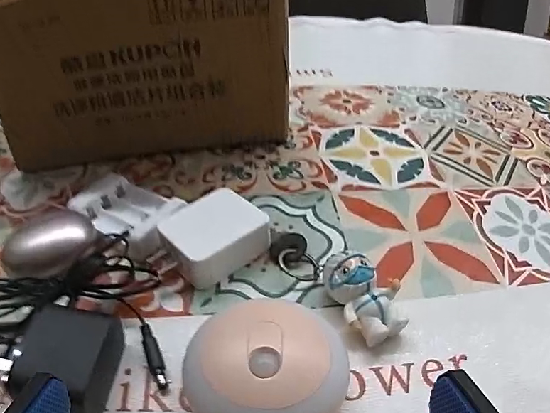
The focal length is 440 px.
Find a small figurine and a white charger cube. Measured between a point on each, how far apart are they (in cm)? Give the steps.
Small figurine: at (362, 293), depth ~ 20.7 cm
White charger cube: at (213, 234), depth ~ 23.6 cm
Gap in the image plane ~ 8.0 cm
Depth gap = 23.6 - 20.7 = 2.9 cm
Distance = sqrt(gap in the image plane**2 + depth gap**2) = sqrt(8.0**2 + 2.9**2) = 8.5 cm
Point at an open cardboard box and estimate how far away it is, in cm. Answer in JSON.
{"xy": [135, 59], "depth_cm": 27.7}
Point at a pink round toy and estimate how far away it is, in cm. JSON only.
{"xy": [266, 375], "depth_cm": 16.2}
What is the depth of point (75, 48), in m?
0.262
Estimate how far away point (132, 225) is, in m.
0.267
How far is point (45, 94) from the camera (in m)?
0.284
